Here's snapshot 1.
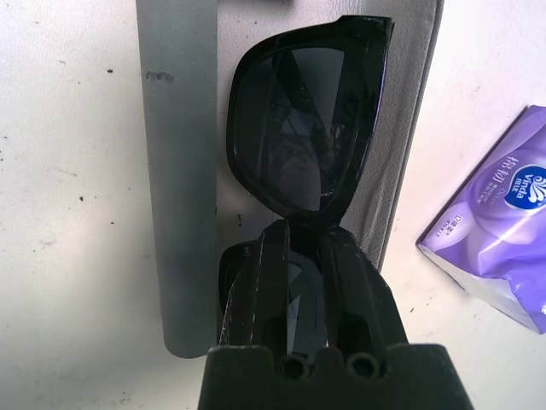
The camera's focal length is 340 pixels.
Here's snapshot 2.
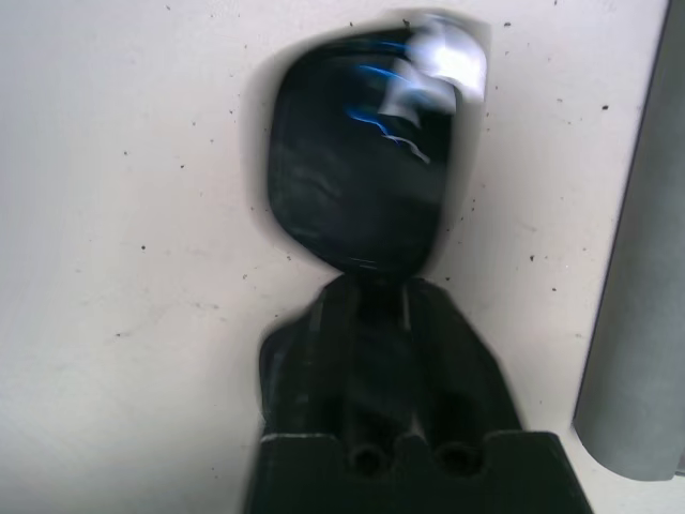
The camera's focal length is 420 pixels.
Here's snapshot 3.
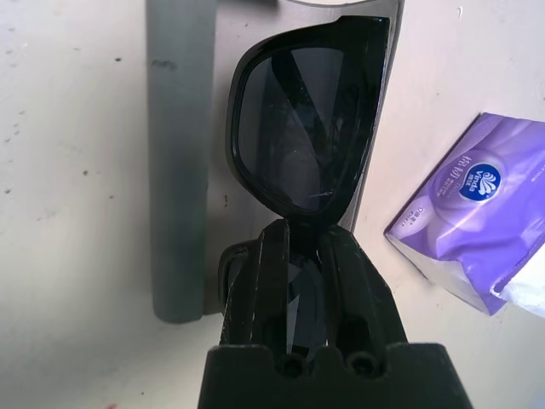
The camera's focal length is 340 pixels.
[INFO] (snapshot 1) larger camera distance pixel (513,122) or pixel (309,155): Pixel (513,122)
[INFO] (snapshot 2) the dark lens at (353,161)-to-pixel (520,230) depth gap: 2.4 cm
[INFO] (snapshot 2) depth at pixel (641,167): 12.6 cm
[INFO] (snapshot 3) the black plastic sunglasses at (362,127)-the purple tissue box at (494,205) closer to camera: The black plastic sunglasses
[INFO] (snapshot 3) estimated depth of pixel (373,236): 24.9 cm
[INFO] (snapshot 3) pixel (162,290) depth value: 15.6 cm
